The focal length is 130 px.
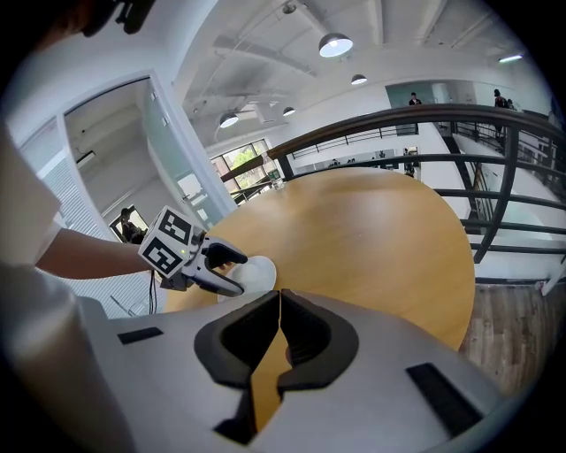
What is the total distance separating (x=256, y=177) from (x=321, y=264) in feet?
19.055

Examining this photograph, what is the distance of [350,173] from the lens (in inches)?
22.07

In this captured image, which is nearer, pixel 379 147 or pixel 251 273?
pixel 251 273

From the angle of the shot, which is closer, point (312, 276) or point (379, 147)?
point (312, 276)

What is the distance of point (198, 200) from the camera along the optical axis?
1.491m

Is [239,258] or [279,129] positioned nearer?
[239,258]

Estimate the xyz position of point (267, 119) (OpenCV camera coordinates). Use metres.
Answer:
(-0.477, -3.387, 3.728)

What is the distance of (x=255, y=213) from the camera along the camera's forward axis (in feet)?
2.079

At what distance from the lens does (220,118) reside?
2.875 metres

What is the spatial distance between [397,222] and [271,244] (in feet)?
1.066

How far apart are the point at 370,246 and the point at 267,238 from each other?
11.10 inches

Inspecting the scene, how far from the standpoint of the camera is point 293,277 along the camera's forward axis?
0.835ft

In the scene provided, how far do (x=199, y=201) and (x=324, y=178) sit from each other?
4.905 feet

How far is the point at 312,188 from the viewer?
1.951 ft

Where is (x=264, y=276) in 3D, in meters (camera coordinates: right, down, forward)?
(-0.038, 0.120, 0.277)

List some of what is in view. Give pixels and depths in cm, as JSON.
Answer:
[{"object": "white dish", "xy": [255, 271], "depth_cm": 30.0}]

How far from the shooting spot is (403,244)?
19.7 cm

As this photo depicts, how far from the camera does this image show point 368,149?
14.919ft
